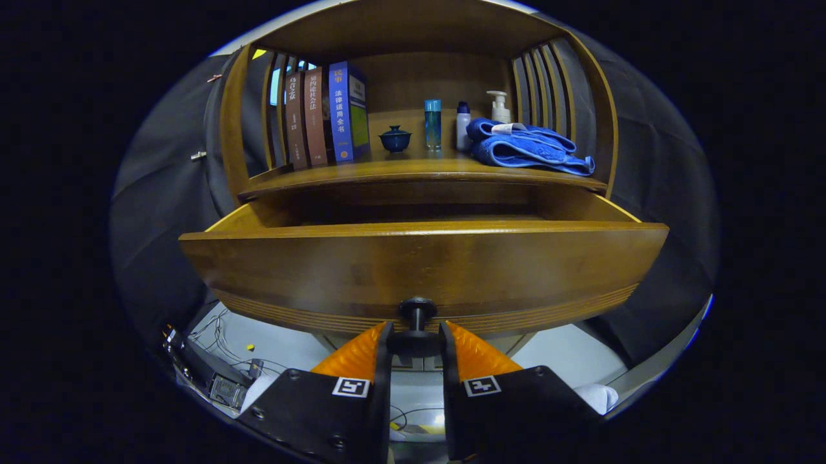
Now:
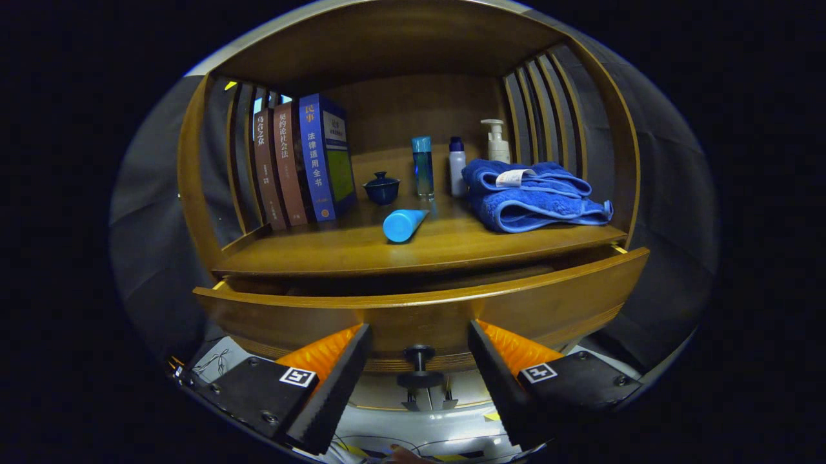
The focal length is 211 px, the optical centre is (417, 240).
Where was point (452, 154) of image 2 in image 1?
[459, 116]
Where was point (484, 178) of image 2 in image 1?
[482, 126]
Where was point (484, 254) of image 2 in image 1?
[479, 172]
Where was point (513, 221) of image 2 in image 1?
[504, 159]
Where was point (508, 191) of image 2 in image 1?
[500, 136]
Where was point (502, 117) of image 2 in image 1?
[507, 91]
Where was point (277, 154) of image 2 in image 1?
[306, 106]
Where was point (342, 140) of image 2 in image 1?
[362, 100]
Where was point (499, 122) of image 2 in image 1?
[503, 94]
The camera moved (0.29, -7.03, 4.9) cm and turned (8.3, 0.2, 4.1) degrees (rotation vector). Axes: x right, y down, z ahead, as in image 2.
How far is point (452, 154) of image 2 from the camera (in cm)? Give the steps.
In image 1: (459, 116)
Lens distortion: too large to triangulate
Depth by eye ≈ 36.4 cm
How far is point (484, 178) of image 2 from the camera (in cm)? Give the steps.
In image 1: (482, 126)
Lens distortion: too large to triangulate
Depth by eye ≈ 22.0 cm
